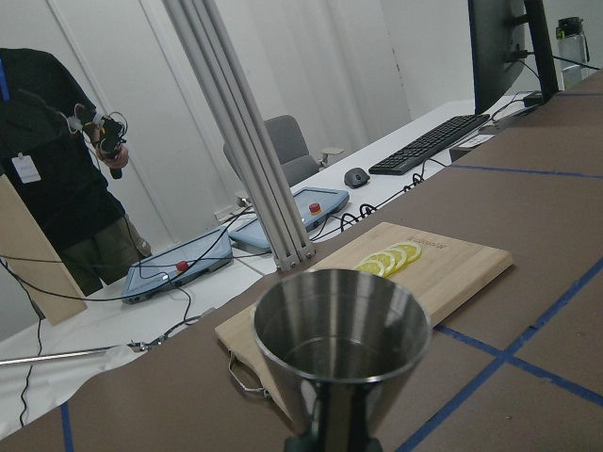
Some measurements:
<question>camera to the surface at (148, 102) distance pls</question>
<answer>Its depth is about 241.1 centimetres.</answer>
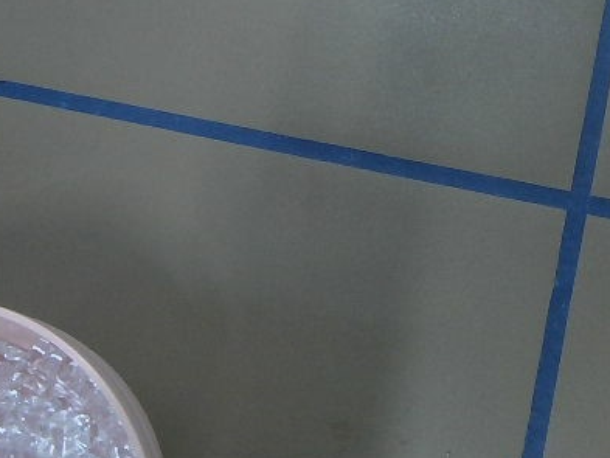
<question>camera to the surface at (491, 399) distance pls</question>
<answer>Its depth is about 37.5 centimetres.</answer>
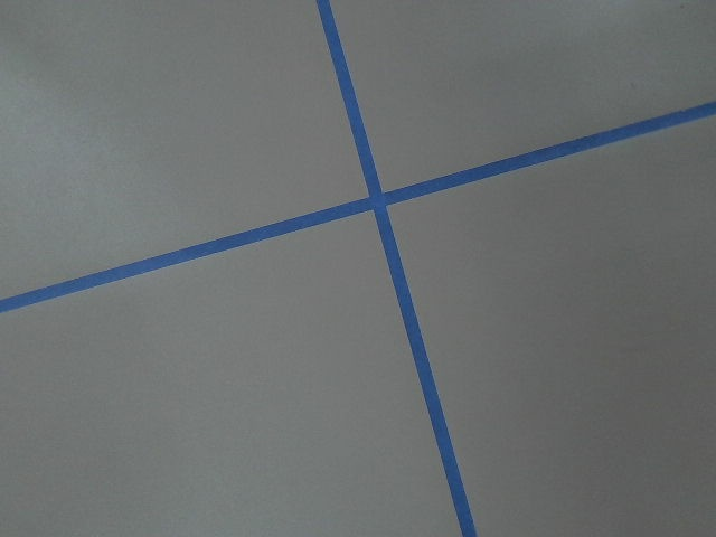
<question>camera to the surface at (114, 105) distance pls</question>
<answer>Its depth is about 41.5 centimetres.</answer>
